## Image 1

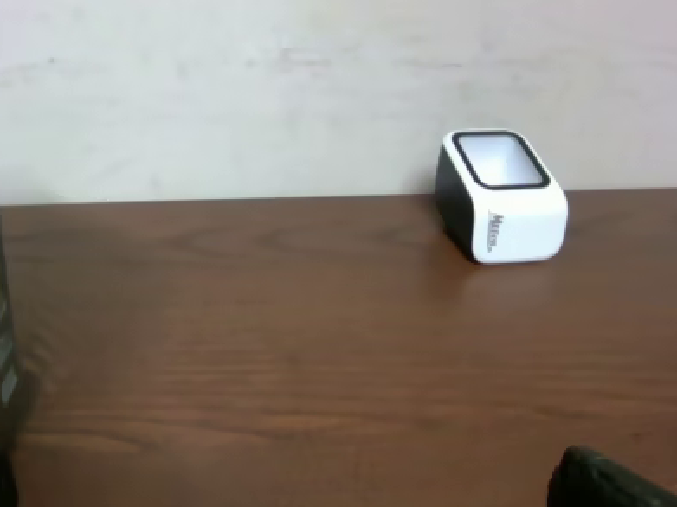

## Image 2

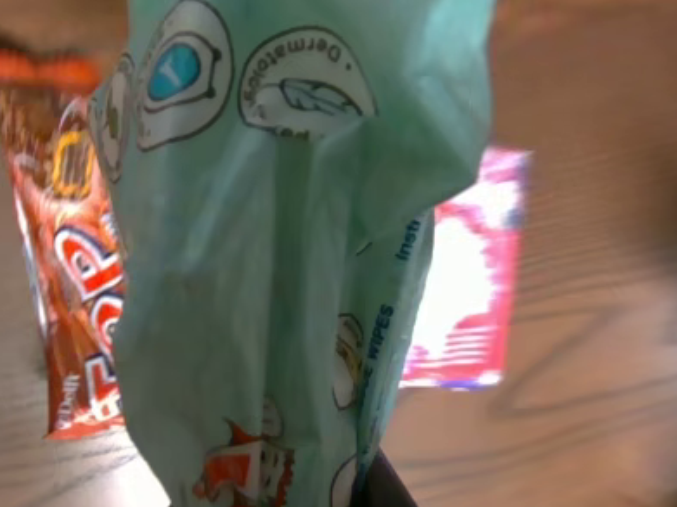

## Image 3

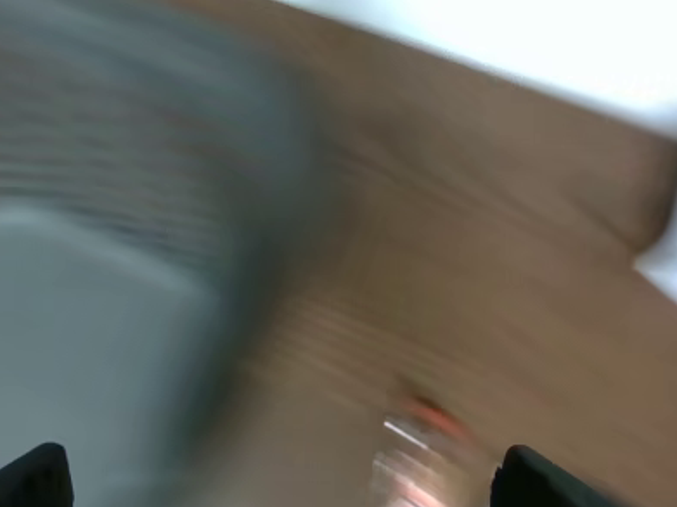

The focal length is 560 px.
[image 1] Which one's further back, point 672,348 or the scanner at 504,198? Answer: the scanner at 504,198
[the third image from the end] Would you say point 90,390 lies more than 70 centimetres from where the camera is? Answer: no
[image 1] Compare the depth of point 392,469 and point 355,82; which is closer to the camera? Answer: point 392,469
